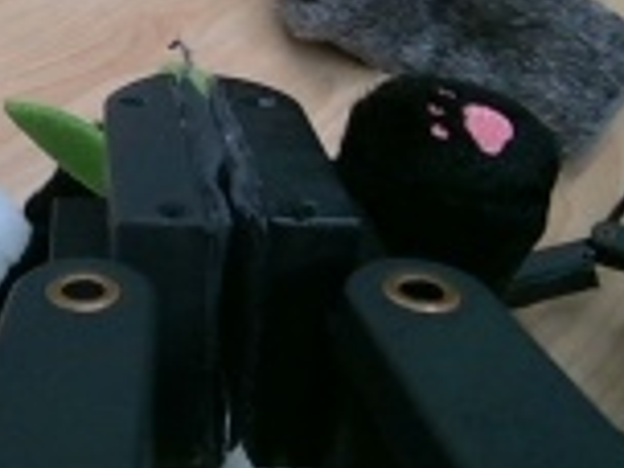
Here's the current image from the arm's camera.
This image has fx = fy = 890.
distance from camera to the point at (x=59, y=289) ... 7 cm
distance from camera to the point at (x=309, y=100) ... 38 cm
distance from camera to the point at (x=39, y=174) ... 31 cm
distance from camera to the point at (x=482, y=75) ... 41 cm
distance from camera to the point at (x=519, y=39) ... 40 cm
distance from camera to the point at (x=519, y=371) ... 7 cm
